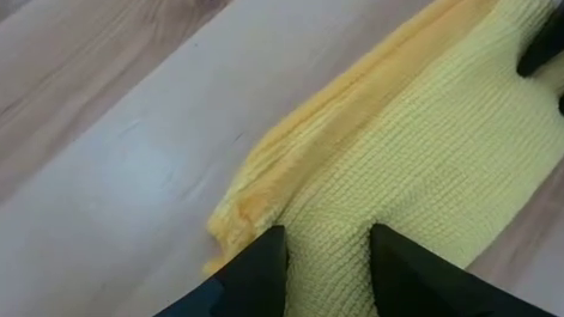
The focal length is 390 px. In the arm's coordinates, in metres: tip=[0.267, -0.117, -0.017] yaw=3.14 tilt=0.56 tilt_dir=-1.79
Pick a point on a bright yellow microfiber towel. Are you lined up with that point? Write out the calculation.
Bright yellow microfiber towel: at (420, 148)
Going straight down, the gripper lands at: (313, 245)
Offset right in the picture ≈ 0.032 m
Offset up in the picture ≈ 0.028 m
Picture right, in the arm's axes = (cos(yaw), sin(yaw)) = (cos(3.14), sin(3.14)) = (-1.000, 0.002)
Picture up, in the arm's axes = (-sin(yaw), cos(yaw)) = (-0.002, -1.000)
Move = offset right × picture right + offset up × picture up = 0.032 × (-1.000, 0.002) + 0.028 × (-0.002, -1.000) = (-0.032, -0.028) m
Target = tip + move = (0.267, -0.117) + (-0.032, -0.028) = (0.235, -0.145) m
Distance to move = √((-0.032)² + (-0.028)²) = 0.043 m
Lined up (within 0.02 m)? 0.043 ≥ 0.02, so no
